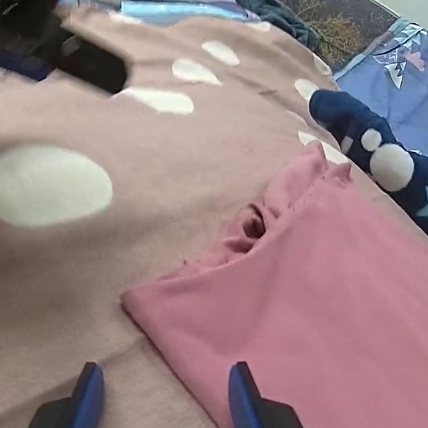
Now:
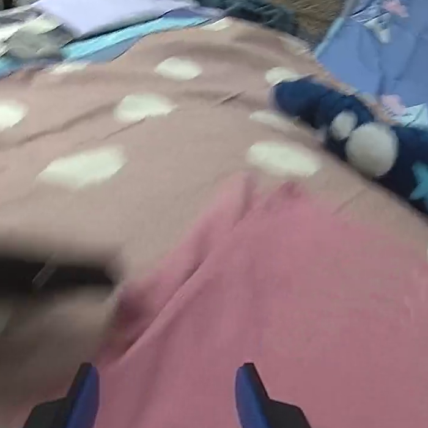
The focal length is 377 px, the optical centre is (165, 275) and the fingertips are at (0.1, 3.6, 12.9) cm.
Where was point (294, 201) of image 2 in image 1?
[347, 181]
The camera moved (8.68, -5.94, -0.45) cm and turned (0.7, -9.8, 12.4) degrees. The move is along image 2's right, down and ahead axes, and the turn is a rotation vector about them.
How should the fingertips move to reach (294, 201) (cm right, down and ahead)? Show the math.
Same point in image 1: (347, 181)
Lens distortion: too large to triangulate
Estimated depth ≈ 27.7 cm
Right of the camera ≈ 10.0 cm
Down from the camera ≈ -5.8 cm
From the fingertips = (right, down, depth) - fingertips = (10.0, -5.8, 27.7) - (0.1, 3.6, 12.9) = (9.9, -9.4, 14.8) cm
Between the fingers? no
